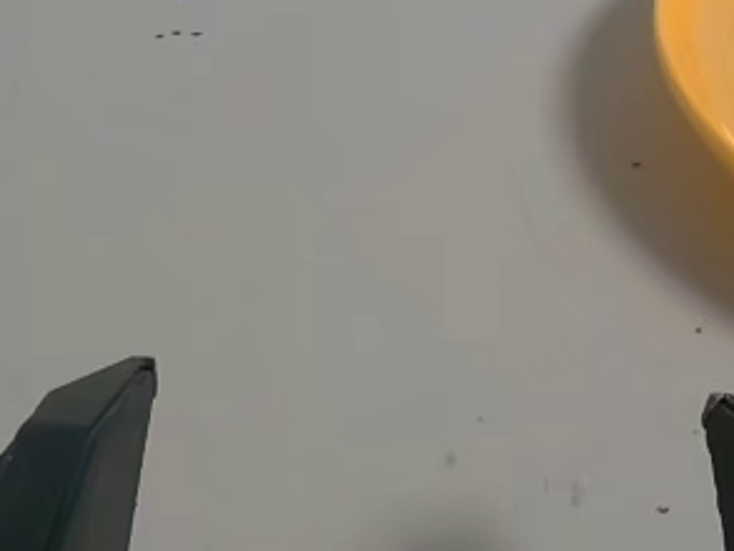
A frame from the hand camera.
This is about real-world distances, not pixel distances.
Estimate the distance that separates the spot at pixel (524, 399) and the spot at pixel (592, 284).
about 32 mm

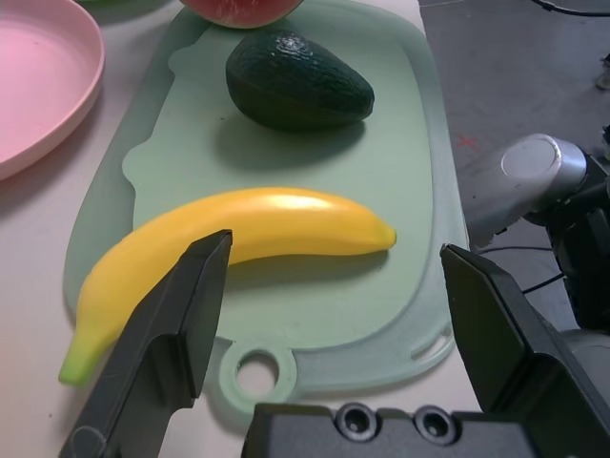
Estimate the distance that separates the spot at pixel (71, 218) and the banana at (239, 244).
about 109 mm

